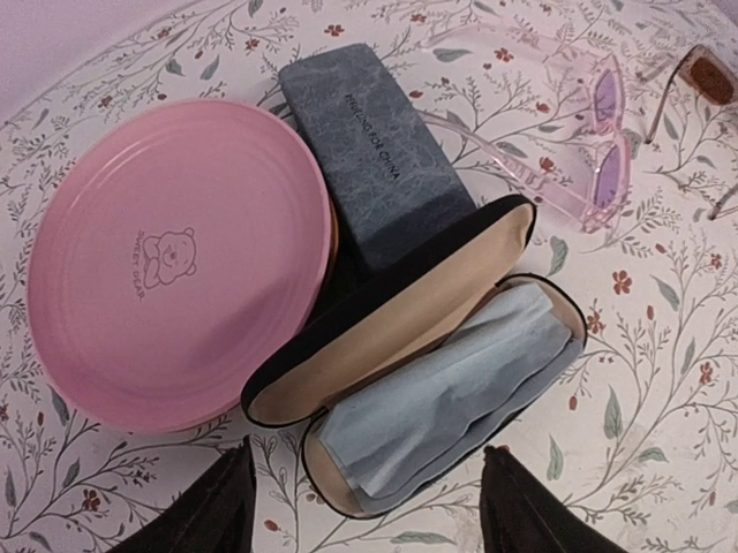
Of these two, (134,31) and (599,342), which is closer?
(599,342)

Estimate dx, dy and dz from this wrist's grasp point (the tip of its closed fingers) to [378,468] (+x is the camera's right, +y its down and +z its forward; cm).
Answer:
(0.6, 4.1, 7.6)

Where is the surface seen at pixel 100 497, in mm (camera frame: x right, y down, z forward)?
(-167, 143, 181)

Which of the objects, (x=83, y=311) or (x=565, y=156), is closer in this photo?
(x=83, y=311)

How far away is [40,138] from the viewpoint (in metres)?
0.27

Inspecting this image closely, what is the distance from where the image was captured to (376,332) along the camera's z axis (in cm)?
16.1

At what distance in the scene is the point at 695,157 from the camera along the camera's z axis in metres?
0.25

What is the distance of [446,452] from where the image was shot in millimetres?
164

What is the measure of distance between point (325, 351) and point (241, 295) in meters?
0.08

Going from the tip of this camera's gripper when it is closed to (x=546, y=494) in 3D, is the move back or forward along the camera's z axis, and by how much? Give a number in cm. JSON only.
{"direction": "back", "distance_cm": 2.7}

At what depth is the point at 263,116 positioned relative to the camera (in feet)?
0.69

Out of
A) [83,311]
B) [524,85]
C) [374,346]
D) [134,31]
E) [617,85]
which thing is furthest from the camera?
[134,31]

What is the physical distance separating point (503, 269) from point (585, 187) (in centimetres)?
10.4

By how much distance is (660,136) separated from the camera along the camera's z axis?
25.1 centimetres

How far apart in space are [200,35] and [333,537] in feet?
1.32

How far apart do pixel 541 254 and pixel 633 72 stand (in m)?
0.23

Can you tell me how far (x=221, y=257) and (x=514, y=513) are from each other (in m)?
0.19

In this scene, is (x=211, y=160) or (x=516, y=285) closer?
(x=516, y=285)

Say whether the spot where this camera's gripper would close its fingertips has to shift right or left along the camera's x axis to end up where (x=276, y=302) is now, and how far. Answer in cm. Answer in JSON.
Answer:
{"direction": "left", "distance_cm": 4.6}

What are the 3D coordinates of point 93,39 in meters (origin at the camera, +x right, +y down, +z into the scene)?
(-0.292, -0.249, 0.302)

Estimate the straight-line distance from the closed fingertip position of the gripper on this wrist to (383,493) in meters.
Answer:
0.08

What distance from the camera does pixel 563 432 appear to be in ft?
0.62

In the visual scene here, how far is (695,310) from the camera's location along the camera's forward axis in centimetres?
20.7

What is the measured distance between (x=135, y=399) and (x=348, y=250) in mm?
146

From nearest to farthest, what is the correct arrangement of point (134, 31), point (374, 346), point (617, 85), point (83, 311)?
point (374, 346), point (83, 311), point (617, 85), point (134, 31)

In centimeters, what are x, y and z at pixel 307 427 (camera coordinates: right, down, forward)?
(-3.1, 8.3, 19.6)

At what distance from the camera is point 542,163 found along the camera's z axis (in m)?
0.24
